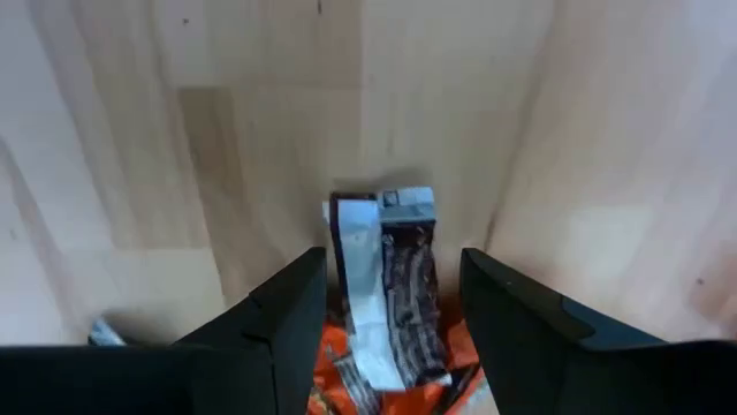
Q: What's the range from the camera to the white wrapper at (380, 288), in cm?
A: Approximately 10.2cm.
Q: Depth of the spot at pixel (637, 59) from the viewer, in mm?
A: Approximately 88mm.
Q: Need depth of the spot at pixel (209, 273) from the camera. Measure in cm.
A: Approximately 11.5cm.
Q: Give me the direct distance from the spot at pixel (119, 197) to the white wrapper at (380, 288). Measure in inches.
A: Approximately 3.0in.
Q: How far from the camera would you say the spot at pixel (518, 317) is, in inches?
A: Approximately 2.9in.
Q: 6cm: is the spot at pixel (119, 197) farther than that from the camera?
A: Yep.
